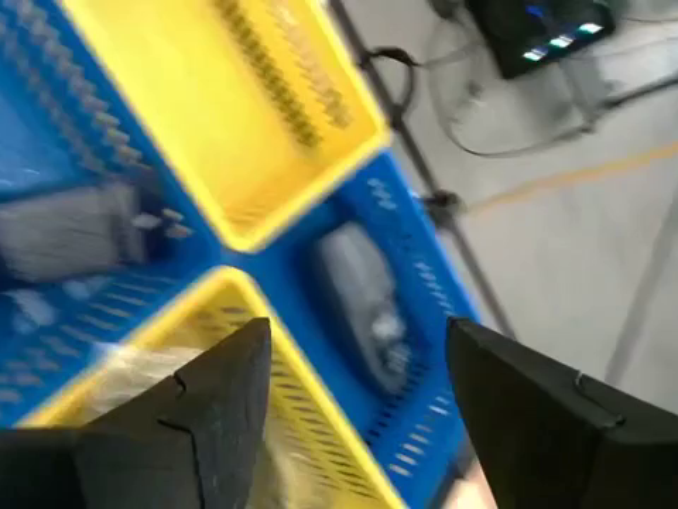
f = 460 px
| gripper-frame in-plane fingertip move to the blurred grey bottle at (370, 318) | 19 millimeters right; 58 millimeters down. |
